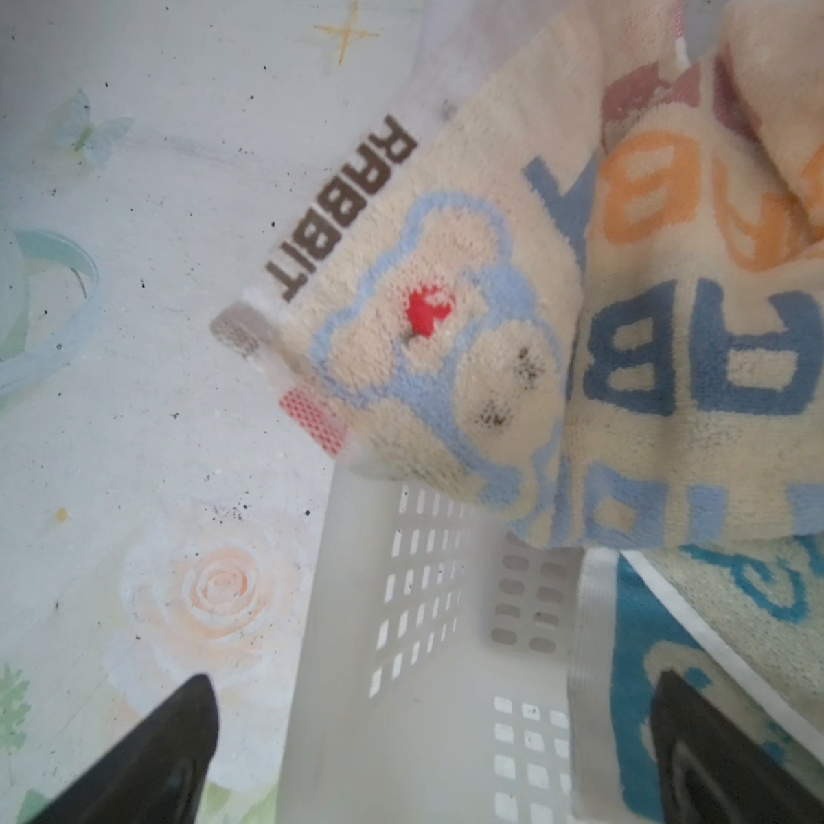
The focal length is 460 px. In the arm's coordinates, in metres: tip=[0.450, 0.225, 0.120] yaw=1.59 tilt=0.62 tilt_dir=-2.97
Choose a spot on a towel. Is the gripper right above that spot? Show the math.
Towel: pixel (631, 642)
Where the gripper would land: (455, 596)
Offset right in the image: about 0.063 m
Offset up in the image: about -0.008 m
Image right, in the arm's axes = (cos(yaw), sin(yaw)) = (cos(1.59), sin(1.59)) = (-0.019, 1.000)
Image up, in the arm's axes = (-sin(yaw), cos(yaw)) = (-1.000, -0.019)
Move = offset right * image right + offset up * image up = 0.063 * (-0.019, 1.000) + (-0.008) * (-1.000, -0.019) = (0.007, 0.063) m
Goal = tip + move = (0.450, 0.225) + (0.007, 0.063) = (0.457, 0.288) m
Length of the move = sqrt(0.007^2 + 0.063^2) = 0.063 m
Lined up (within 0.02 m)? 0.063 >= 0.02, so no
